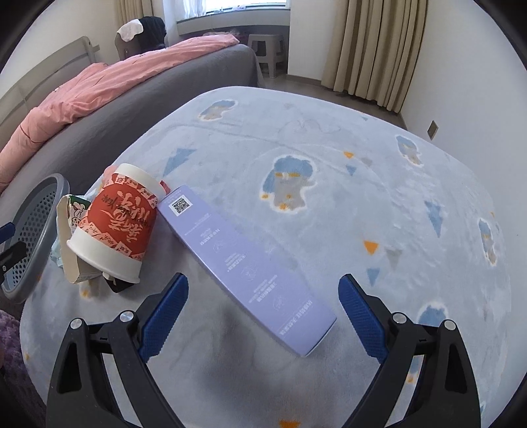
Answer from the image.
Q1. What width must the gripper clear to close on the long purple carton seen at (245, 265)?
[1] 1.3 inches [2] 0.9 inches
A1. 1

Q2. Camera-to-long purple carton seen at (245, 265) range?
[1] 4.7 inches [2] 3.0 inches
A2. 1

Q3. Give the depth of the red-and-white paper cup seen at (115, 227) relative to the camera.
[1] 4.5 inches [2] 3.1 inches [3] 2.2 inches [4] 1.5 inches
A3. 1

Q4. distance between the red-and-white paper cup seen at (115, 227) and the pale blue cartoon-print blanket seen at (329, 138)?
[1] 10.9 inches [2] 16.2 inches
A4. 1

